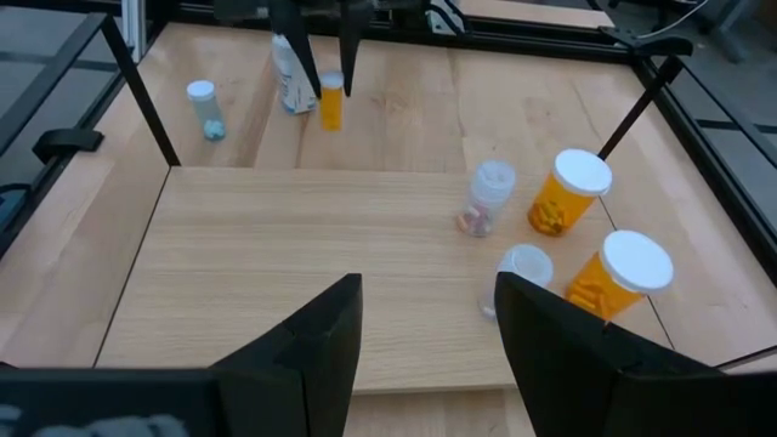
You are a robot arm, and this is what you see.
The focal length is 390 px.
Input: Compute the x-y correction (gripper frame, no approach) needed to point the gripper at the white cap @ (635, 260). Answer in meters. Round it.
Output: Shift 0.15 m right and 0.06 m down.
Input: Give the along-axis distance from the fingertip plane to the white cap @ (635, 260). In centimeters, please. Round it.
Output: About 13 cm.
